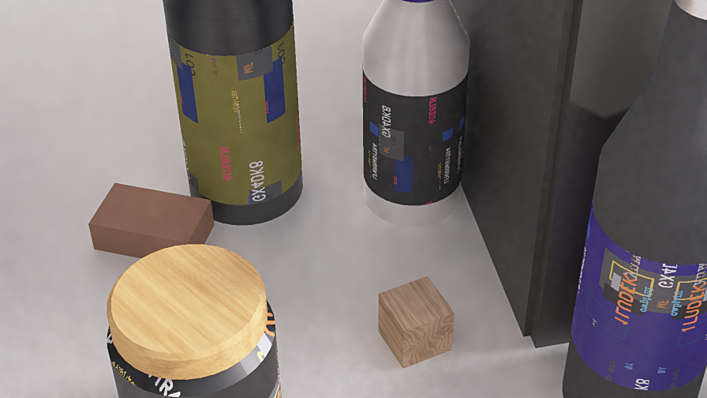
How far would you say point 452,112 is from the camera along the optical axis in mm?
588

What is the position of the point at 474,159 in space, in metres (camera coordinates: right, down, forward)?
(0.063, -0.020, 0.616)

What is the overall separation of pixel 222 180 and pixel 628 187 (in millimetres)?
245

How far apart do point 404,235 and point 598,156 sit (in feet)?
0.52

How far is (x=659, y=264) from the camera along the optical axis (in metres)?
0.45

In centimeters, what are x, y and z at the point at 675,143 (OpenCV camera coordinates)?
(11.5, -2.0, 42.1)

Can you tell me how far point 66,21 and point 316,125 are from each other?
203mm

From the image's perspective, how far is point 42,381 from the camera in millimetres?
555

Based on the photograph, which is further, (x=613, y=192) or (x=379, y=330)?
(x=379, y=330)

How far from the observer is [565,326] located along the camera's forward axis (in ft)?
1.84

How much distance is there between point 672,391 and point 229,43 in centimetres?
25.4

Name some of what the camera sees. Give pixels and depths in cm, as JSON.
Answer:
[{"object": "block", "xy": [148, 221], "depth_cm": 60.9}, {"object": "cube", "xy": [415, 321], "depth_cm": 54.4}, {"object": "jar", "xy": [192, 327], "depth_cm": 44.9}]

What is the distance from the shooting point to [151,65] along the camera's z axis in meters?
0.74

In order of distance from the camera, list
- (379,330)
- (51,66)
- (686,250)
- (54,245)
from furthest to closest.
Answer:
(51,66) > (54,245) > (379,330) > (686,250)

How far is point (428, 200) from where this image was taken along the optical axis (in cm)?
61.9

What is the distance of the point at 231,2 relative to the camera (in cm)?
54.4

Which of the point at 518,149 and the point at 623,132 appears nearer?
the point at 623,132

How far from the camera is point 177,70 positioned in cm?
58.1
